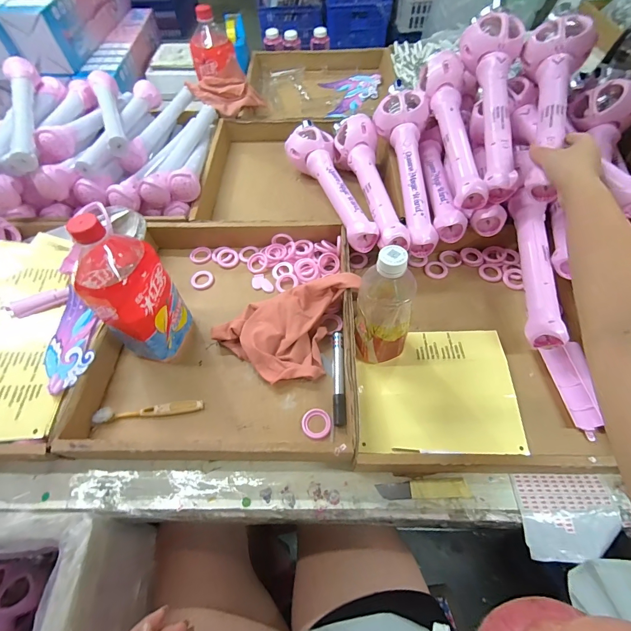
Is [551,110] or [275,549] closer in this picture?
[551,110]

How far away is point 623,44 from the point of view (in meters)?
0.648

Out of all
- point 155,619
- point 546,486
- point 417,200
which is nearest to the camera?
point 155,619

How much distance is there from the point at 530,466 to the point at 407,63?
984 mm

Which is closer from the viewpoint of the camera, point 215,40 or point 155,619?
point 155,619

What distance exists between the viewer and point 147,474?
1.356 ft

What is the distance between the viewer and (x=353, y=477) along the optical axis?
411 millimetres

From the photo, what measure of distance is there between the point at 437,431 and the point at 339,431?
125mm

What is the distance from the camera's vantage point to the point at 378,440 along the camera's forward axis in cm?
42.7

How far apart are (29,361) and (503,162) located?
28.75 inches

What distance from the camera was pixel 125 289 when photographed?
1.249 feet

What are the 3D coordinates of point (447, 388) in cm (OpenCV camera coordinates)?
(17.6, 9.7, 45.3)

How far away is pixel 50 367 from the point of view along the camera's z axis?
44.5 cm

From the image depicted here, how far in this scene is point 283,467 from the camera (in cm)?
41.8

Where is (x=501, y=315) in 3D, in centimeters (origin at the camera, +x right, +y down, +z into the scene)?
(28.8, 0.0, 52.5)

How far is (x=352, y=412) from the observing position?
0.399m

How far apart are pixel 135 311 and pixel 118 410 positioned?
0.148m

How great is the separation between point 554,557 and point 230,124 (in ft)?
3.027

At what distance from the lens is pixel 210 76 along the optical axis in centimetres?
76.4

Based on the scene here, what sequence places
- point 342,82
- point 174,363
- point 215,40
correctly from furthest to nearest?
point 342,82
point 215,40
point 174,363

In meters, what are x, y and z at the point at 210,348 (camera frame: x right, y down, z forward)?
(-0.156, 0.049, 0.503)

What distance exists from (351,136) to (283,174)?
0.162 metres

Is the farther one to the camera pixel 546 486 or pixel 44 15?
pixel 44 15
